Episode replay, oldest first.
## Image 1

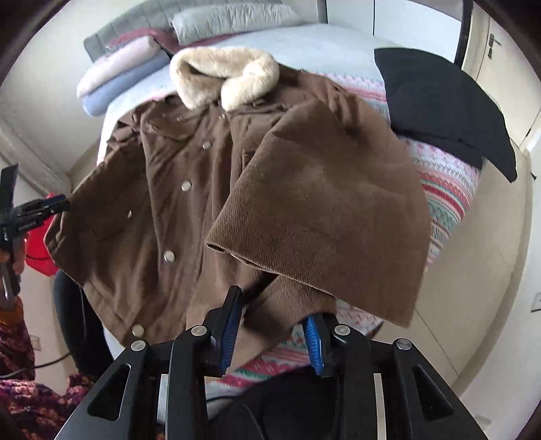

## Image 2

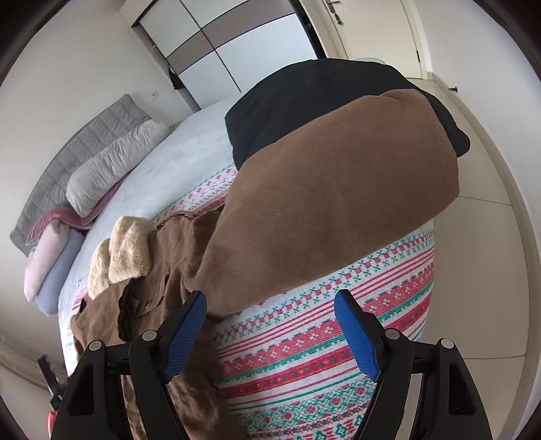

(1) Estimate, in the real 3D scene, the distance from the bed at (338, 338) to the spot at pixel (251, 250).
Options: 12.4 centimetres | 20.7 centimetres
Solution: 12.4 centimetres
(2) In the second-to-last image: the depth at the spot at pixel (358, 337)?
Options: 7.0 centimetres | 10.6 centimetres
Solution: 7.0 centimetres
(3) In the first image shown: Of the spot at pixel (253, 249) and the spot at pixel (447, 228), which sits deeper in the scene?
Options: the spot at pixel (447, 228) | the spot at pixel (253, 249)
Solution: the spot at pixel (447, 228)
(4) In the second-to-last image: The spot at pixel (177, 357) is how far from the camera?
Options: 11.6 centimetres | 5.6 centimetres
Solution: 5.6 centimetres
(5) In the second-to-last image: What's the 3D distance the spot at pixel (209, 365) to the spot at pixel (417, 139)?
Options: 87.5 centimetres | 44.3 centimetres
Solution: 44.3 centimetres
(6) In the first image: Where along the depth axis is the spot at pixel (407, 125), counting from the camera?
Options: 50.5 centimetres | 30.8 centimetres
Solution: 30.8 centimetres
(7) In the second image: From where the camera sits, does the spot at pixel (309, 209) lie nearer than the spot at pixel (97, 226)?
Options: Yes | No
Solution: Yes
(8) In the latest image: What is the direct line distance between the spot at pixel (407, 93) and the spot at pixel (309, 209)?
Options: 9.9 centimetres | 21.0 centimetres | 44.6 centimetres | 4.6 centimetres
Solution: 21.0 centimetres
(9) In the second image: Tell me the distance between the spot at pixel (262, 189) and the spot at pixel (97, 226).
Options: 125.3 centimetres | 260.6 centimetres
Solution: 125.3 centimetres
